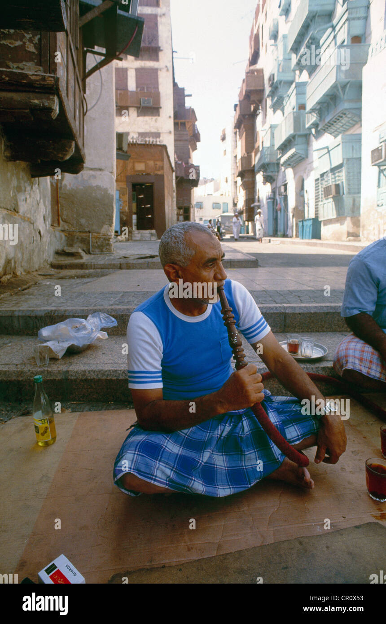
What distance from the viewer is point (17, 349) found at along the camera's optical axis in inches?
135

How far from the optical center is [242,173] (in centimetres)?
3941

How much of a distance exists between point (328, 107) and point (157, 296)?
1949cm

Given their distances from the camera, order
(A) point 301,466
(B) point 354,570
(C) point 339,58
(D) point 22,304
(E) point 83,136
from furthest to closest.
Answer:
(C) point 339,58 → (E) point 83,136 → (D) point 22,304 → (A) point 301,466 → (B) point 354,570

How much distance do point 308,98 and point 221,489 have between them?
21.3m

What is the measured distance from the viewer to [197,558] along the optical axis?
1.60 metres

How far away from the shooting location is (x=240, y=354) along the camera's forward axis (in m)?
1.65

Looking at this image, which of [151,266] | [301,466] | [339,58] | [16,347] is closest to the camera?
[301,466]

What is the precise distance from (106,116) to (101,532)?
869 centimetres

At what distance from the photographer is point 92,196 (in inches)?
329

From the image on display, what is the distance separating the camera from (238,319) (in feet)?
6.65

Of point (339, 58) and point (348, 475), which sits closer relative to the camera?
point (348, 475)

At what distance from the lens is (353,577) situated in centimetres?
148

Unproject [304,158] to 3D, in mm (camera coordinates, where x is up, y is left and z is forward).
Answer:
(9072, -6608, 22344)

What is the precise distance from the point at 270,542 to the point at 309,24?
23583mm

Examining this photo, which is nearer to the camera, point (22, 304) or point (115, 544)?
point (115, 544)

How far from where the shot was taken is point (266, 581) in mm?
1481

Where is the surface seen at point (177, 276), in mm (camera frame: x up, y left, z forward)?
(167, 76, 1795)

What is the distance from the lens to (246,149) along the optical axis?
124 ft

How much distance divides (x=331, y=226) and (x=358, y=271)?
17012mm

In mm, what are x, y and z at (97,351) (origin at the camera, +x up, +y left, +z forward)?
(-356, 855, 3393)

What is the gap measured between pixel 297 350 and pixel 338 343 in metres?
0.64

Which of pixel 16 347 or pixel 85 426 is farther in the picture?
pixel 16 347
